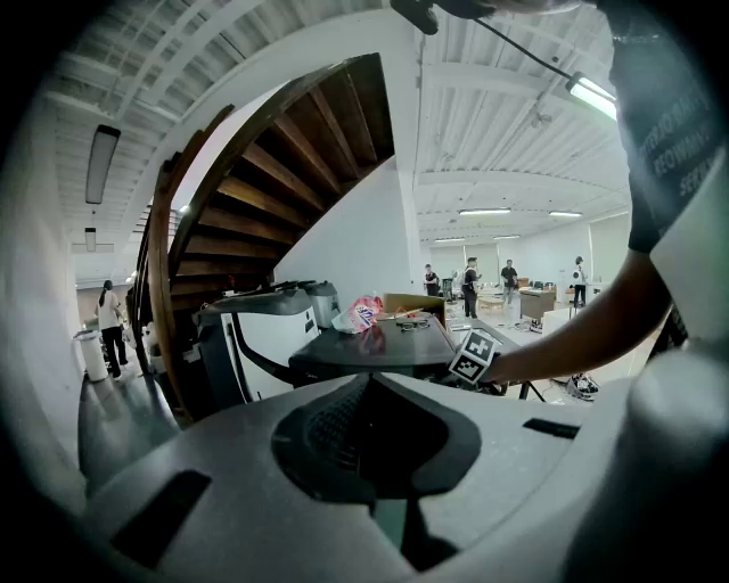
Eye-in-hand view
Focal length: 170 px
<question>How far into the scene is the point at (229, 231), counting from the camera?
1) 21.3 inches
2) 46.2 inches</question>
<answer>2)</answer>
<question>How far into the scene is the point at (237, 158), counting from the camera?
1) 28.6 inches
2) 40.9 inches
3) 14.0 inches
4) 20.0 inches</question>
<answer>1)</answer>
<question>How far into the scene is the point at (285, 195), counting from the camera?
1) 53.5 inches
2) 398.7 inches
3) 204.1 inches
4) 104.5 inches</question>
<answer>1)</answer>
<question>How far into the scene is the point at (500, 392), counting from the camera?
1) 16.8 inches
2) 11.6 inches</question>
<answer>2)</answer>
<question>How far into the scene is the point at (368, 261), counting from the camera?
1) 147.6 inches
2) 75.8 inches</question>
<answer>2)</answer>
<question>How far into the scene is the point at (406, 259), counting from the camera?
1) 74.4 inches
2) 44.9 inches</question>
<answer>1)</answer>
